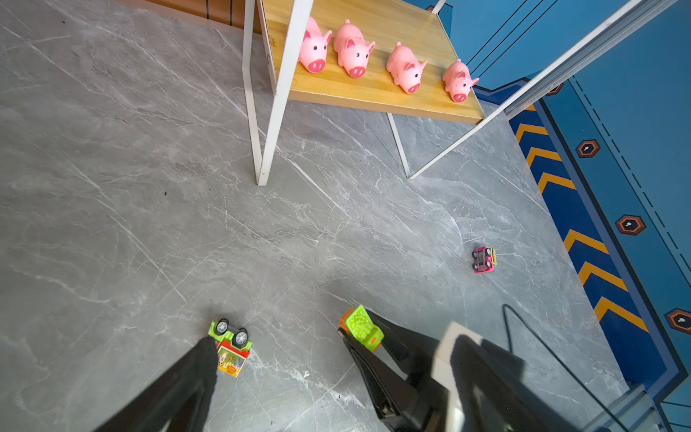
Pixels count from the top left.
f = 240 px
How far is it, along the gripper's heading, from the fingertips to the pink pig @ column 351, row 47?
~21.0 cm
Right or left: which way to slide the gripper toward the pink toy car @ column 486, row 255?
Right
Tell me the along-axis distance from the gripper's tips to the pink toy car @ column 486, row 255.
~30.1 cm
how to center the jaws on the pink pig @ column 351, row 47? left or right, up or down, how much
Right by 1.7 cm, up by 11.5 cm
